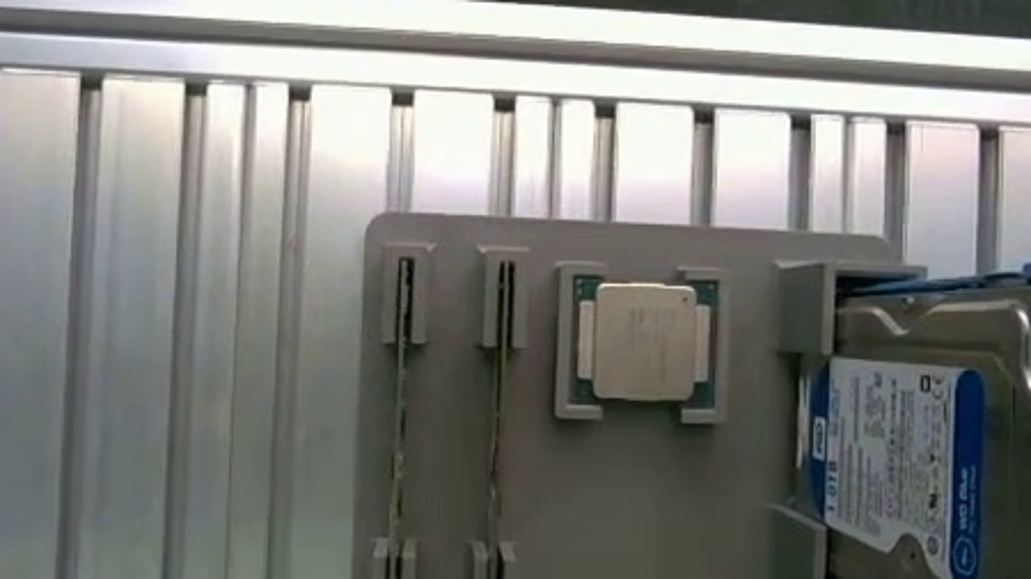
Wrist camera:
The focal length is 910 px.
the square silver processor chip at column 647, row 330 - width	3.9 centimeters
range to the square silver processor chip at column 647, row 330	33.4 centimeters
